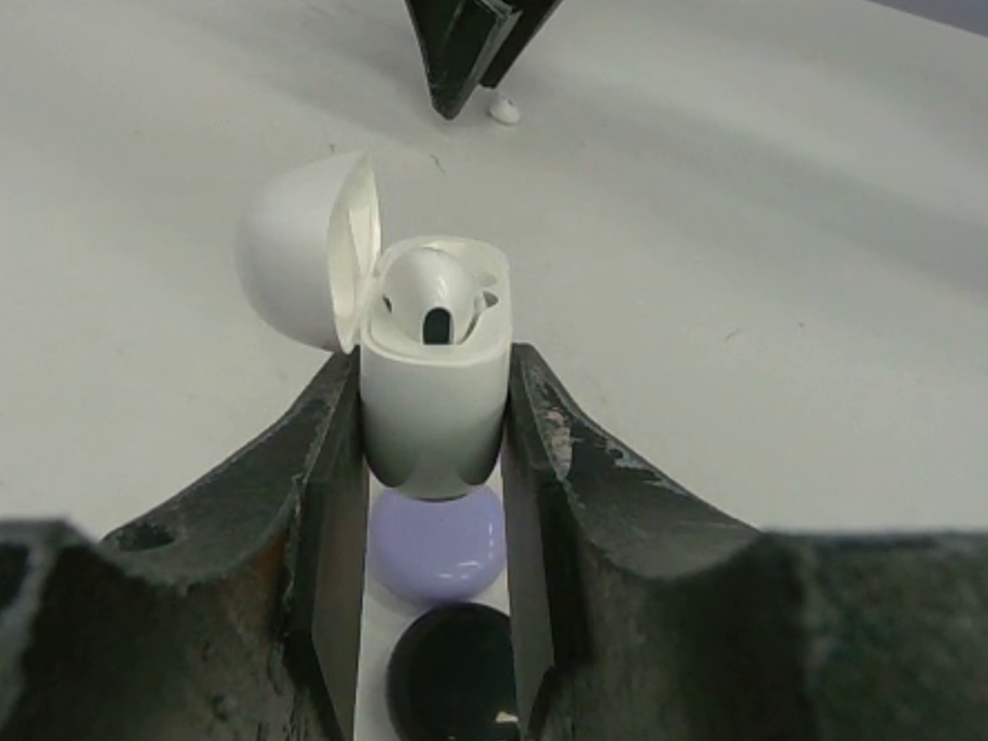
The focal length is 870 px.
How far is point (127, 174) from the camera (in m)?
0.45
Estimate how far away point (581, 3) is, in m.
0.61
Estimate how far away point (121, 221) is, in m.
0.42
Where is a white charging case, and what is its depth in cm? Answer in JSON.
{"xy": [314, 263], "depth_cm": 11.1}
